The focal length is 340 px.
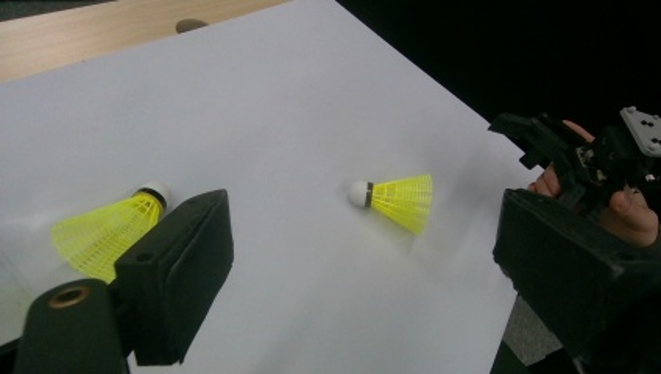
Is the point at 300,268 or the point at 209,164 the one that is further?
the point at 209,164

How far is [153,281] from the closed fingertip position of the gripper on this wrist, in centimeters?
6.8

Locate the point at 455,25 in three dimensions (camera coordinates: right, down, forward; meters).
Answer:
(0.300, -0.382, 0.796)

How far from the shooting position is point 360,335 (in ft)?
0.946

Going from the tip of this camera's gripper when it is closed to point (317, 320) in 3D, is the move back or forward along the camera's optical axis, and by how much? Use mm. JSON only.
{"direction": "forward", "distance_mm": 170}

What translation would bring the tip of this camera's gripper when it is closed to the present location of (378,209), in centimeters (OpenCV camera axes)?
(3.9, 1.7, 23.7)

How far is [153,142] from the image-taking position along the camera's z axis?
31.7 cm

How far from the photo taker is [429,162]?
17.23 inches

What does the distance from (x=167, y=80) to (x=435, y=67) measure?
711 mm

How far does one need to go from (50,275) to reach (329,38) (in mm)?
443

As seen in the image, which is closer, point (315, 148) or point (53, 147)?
point (53, 147)

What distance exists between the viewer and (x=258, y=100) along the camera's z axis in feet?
1.287

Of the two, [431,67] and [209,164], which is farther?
[431,67]

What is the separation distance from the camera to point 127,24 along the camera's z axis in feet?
1.361

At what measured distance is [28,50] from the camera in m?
0.347

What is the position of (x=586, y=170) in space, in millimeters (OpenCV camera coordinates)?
(250, -15, 325)

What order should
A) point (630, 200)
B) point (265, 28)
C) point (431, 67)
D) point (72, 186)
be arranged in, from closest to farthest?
1. point (72, 186)
2. point (630, 200)
3. point (265, 28)
4. point (431, 67)

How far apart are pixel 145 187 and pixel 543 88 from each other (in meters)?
0.837

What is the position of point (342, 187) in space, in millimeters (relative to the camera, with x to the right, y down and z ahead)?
(13, 1, 367)

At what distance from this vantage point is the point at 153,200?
261mm

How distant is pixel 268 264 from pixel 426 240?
0.176m

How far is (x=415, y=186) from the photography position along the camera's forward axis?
13.30 inches

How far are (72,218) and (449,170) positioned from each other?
0.399 m

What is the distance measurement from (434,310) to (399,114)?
26.4 centimetres

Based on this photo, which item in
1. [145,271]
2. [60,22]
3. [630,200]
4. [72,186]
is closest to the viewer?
[145,271]

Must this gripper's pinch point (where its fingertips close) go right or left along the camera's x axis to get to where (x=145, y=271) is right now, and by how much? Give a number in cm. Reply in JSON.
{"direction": "left", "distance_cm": 4.4}

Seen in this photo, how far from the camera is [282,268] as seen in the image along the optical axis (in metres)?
0.295
